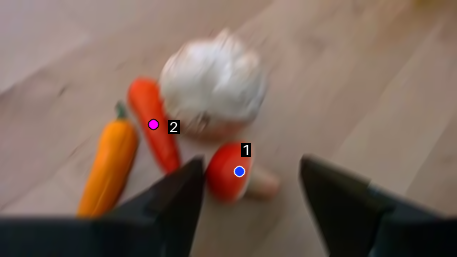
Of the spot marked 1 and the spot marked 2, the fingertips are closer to the spot marked 1.
